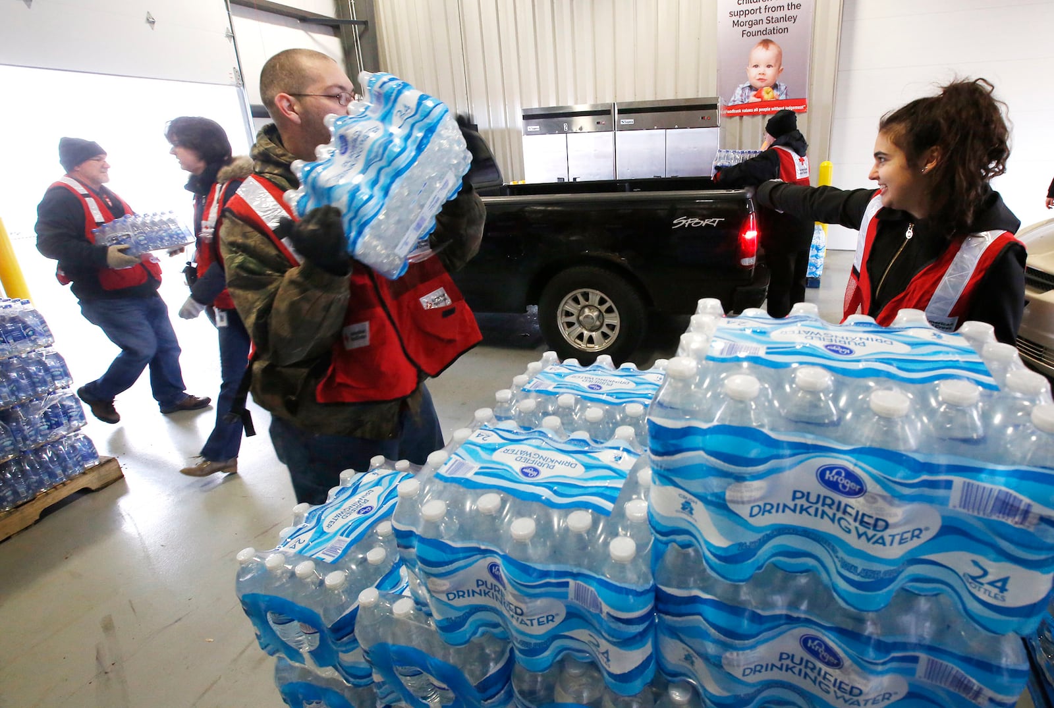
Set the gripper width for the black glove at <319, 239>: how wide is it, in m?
0.12

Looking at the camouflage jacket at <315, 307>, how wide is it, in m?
0.54

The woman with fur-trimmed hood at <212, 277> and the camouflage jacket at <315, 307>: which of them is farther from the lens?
woman with fur-trimmed hood

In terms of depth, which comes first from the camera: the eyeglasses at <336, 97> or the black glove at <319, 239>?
black glove

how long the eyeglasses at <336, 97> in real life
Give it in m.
0.16

